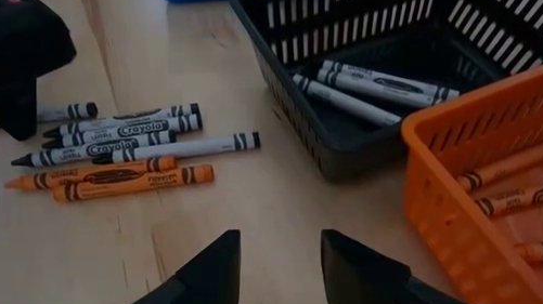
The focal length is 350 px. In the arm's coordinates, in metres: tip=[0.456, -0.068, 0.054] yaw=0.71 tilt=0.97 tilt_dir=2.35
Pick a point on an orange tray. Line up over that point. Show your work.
Orange tray: at (503, 118)
Where the gripper would land: (292, 299)
Offset right in the image ≈ 0.091 m
Offset up in the image ≈ 0.059 m
Image right, in the arm's axes = (cos(yaw), sin(yaw)) = (cos(0.71), sin(0.71)) = (0.758, 0.652)
Image up, in the arm's axes = (-sin(yaw), cos(yaw)) = (-0.652, 0.758)
Move = offset right * image right + offset up * image up = 0.091 * (0.758, 0.652) + 0.059 * (-0.652, 0.758) = (0.031, 0.104) m
Target = tip + move = (0.456, -0.068) + (0.031, 0.104) = (0.487, 0.036) m
Distance to move = sqrt(0.031^2 + 0.104^2) = 0.109 m
Lined up to begin with (within 0.02 m)? 0.109 >= 0.02, so no
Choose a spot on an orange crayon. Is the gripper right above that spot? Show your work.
Orange crayon: at (192, 175)
Where the gripper would land: (292, 299)
Offset right in the image ≈ -0.048 m
Offset up in the image ≈ 0.060 m
Image right, in the arm's axes = (cos(yaw), sin(yaw)) = (cos(0.71), sin(0.71)) = (0.758, 0.652)
Image up, in the arm's axes = (-sin(yaw), cos(yaw)) = (-0.652, 0.758)
Move = offset right * image right + offset up * image up = -0.048 * (0.758, 0.652) + 0.060 * (-0.652, 0.758) = (-0.076, 0.014) m
Target = tip + move = (0.456, -0.068) + (-0.076, 0.014) = (0.380, -0.054) m
Distance to move = sqrt((-0.076)^2 + 0.014^2) = 0.077 m
Lined up (within 0.02 m)? 0.077 >= 0.02, so no
